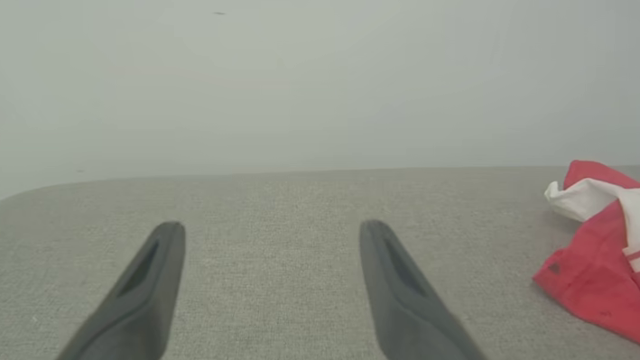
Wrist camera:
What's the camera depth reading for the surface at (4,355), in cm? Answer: Depth: 26.0 cm.
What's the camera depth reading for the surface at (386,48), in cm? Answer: Depth: 64.2 cm.
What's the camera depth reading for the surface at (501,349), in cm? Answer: Depth: 25.8 cm.
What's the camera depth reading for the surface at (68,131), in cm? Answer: Depth: 69.0 cm.
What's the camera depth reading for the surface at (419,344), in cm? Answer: Depth: 7.4 cm.
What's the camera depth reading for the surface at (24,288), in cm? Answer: Depth: 32.3 cm.
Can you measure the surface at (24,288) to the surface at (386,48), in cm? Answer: That's roughly 53.0 cm.
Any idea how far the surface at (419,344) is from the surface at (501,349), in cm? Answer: My estimate is 21.7 cm.
